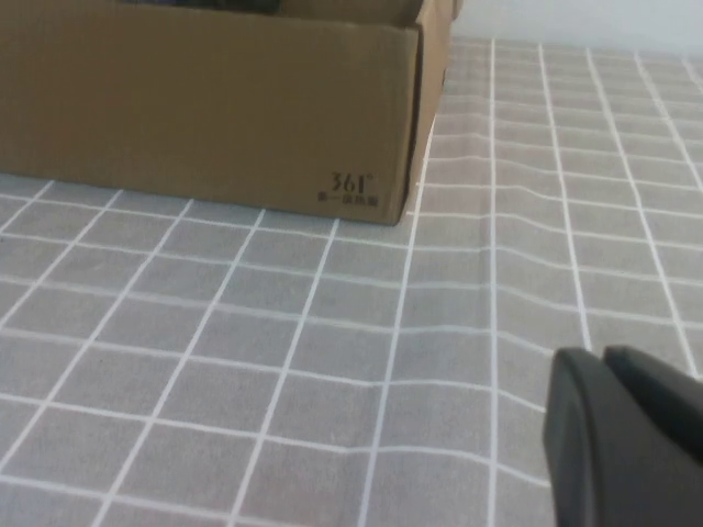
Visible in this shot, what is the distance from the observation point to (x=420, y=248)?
1.290 feet

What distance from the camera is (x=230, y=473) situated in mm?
263

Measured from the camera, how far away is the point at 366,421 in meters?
0.285

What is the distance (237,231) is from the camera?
404 mm

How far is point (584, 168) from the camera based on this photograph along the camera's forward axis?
1.592ft

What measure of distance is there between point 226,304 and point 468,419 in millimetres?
139

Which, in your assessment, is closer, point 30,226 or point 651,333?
point 651,333

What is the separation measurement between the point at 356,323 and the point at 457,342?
5.2 centimetres

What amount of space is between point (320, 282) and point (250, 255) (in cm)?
4.8

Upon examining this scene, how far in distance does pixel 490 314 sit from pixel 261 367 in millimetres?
121

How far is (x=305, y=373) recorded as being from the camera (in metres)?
0.308

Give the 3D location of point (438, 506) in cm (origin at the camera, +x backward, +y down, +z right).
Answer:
(-25.0, 8.9, 3.6)

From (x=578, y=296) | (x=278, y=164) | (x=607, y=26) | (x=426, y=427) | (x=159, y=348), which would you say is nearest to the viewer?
(x=426, y=427)

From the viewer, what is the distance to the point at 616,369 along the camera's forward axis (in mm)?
99

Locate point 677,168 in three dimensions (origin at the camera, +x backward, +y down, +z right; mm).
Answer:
(-491, -76, 247)

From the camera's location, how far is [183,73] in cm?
36.4

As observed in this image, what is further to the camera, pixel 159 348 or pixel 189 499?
pixel 159 348

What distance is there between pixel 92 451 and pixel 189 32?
214mm

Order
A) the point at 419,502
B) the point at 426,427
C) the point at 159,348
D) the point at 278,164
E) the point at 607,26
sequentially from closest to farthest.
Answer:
the point at 419,502 → the point at 426,427 → the point at 159,348 → the point at 278,164 → the point at 607,26

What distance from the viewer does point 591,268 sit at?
1.260 feet

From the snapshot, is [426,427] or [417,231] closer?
[426,427]

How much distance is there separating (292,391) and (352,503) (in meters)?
0.063

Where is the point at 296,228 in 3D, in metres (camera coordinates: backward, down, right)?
(-0.408, -0.026, -0.028)
